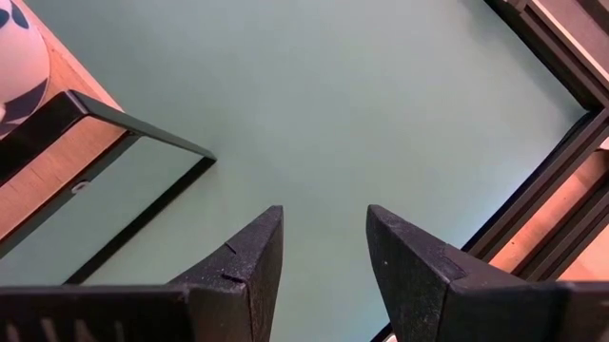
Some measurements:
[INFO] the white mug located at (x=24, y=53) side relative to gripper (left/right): Left
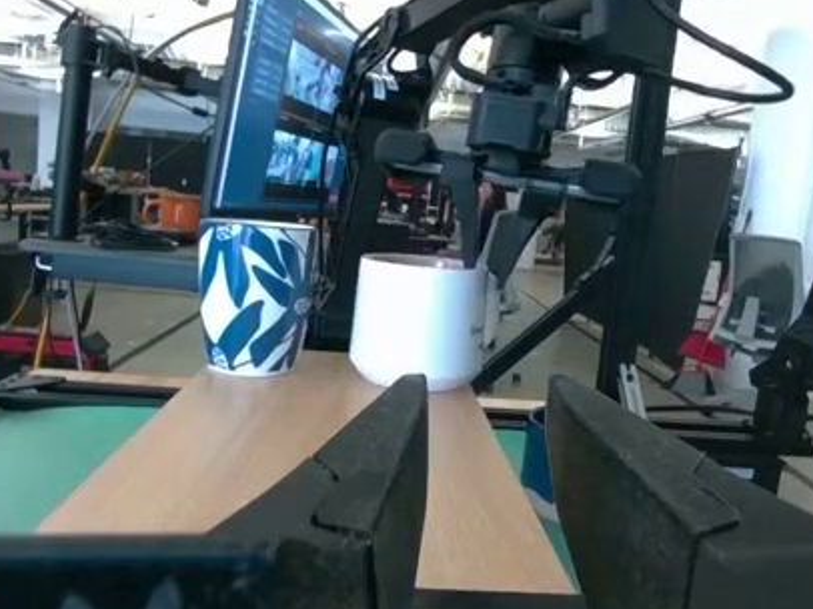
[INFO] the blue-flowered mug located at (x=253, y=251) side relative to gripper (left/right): Left
